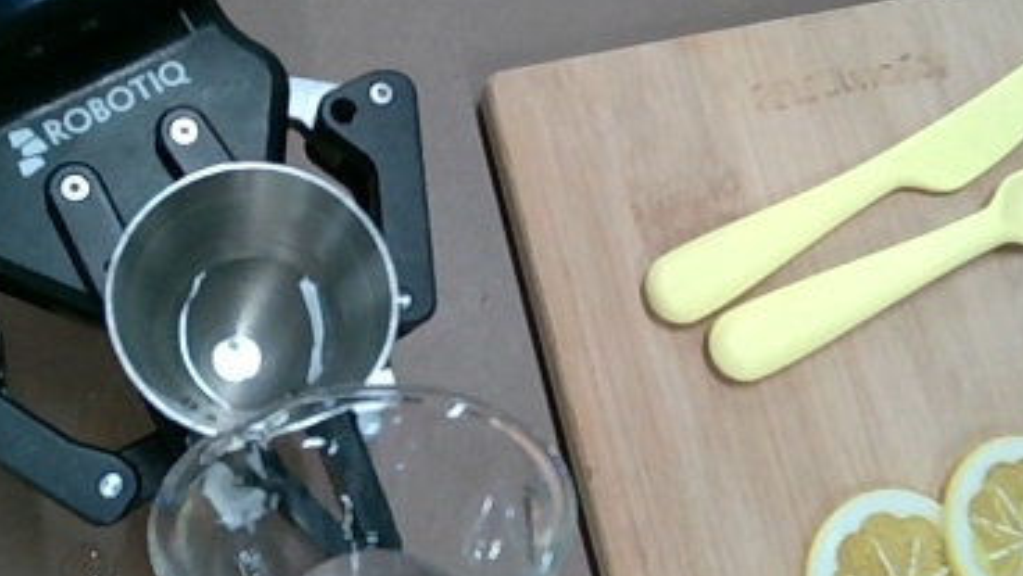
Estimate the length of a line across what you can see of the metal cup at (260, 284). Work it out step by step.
Real size ≈ 4.7 cm
Endpoints: (109, 336), (385, 242)
Apparent size = sqrt((385 - 109)^2 + (336 - 242)^2) = 292 px
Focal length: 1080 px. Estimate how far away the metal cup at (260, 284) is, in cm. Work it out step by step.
Depth = focal length * real size / apparent size = 1080 * 4.7 / 292 = 17.4 cm
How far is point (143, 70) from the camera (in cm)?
18.8
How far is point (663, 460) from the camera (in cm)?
31.3
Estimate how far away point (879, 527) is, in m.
0.312
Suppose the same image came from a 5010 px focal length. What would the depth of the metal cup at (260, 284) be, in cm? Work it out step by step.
Depth = focal length * real size / apparent size = 5010 * 4.7 / 292 = 80.6 cm
